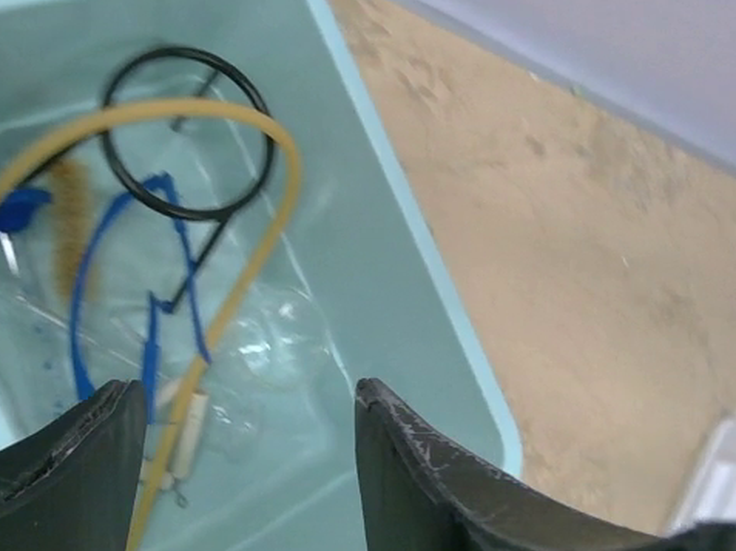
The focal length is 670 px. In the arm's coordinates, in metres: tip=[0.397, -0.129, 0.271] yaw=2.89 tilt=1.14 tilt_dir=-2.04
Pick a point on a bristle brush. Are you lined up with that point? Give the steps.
Bristle brush: at (70, 215)
Spot straight below the gripper: (68, 431)
Error right in the picture ≈ -0.012 m
Error up in the picture ≈ 0.120 m
Picture right, in the arm's axes = (cos(yaw), sin(yaw)) = (cos(2.89), sin(2.89)) = (-0.969, 0.249)
Picture up, in the arm's axes = (-sin(yaw), cos(yaw)) = (-0.249, -0.969)
Move = error right × picture right + error up × picture up = -0.012 × (-0.969, 0.249) + 0.120 × (-0.249, -0.969) = (-0.018, -0.119) m
Target = tip + move = (0.397, -0.129) + (-0.018, -0.119) = (0.379, -0.248) m
Distance to move = √((-0.018)² + (-0.119)²) = 0.120 m
Lined up (within 0.02 m)? 0.120 ≥ 0.02, so no
